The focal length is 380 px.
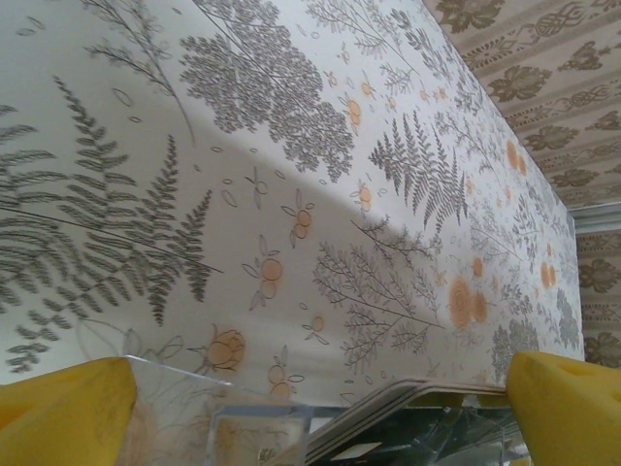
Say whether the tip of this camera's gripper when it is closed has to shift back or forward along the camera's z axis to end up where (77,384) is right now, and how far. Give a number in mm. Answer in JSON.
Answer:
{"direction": "back", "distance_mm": 24}

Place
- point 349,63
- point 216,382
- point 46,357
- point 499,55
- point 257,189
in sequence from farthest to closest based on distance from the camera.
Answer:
1. point 499,55
2. point 349,63
3. point 257,189
4. point 216,382
5. point 46,357

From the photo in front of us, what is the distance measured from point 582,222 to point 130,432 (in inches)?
34.31

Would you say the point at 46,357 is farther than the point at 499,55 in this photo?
No

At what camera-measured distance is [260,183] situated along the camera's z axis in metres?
0.193

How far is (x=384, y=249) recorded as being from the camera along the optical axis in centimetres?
26.3

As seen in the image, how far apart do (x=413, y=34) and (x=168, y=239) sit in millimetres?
299

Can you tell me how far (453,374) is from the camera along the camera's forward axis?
31.1cm

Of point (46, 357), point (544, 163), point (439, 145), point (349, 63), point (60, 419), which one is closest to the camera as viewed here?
point (60, 419)

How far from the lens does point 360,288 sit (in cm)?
23.9

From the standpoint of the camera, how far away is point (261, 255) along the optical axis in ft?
0.616

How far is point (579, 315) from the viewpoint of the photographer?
65.7cm

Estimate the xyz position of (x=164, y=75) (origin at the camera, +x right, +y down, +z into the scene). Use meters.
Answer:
(-0.065, -0.069, 0.163)

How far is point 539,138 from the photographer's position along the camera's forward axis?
0.579 m

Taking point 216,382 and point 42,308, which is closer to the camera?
point 42,308

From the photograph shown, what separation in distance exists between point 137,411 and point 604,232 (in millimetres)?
886

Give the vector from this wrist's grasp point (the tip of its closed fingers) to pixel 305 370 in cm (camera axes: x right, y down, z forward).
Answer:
(-0.6, 3.8, 10.5)

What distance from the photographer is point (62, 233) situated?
0.423 feet

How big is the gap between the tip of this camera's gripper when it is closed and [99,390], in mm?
49

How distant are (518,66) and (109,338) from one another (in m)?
0.519

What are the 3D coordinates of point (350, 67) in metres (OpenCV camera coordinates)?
(0.026, -0.116, 0.262)

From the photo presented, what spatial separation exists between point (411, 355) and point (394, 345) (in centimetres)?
2.3

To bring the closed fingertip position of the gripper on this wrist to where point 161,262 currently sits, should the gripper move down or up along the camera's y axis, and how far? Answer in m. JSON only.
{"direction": "up", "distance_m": 0.023}

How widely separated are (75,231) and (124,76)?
0.066 m

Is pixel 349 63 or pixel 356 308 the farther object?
pixel 349 63

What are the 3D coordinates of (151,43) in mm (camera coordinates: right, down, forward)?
(-70, -82, 161)

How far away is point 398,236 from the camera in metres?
0.277
